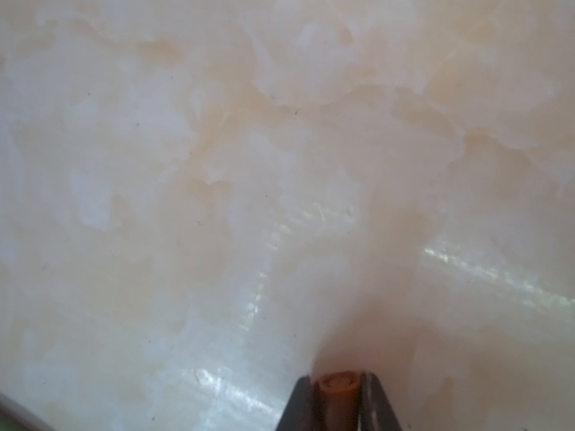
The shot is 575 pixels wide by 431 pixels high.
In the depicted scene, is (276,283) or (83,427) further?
(83,427)

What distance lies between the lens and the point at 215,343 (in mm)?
110

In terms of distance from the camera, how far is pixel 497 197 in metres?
0.081

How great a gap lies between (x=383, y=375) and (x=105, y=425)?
0.099 m

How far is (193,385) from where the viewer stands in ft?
0.372

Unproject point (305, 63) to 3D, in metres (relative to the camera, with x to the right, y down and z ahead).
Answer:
(0.006, -0.042, 0.094)

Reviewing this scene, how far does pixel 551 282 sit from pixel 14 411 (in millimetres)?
185

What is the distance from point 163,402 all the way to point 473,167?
12.1 centimetres

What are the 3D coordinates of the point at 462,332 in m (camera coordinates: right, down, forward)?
(0.051, 0.031, 0.087)

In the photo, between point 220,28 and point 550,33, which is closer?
point 550,33

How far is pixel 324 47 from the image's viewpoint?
92mm

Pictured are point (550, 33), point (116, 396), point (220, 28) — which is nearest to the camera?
point (550, 33)

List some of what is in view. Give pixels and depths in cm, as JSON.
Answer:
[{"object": "brown cap", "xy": [336, 383], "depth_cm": 9.1}]

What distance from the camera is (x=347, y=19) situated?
0.090m

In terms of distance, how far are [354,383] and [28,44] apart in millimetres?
147

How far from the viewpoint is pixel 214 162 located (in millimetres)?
105

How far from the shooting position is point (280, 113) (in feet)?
0.320

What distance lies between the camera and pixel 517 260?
0.081 meters
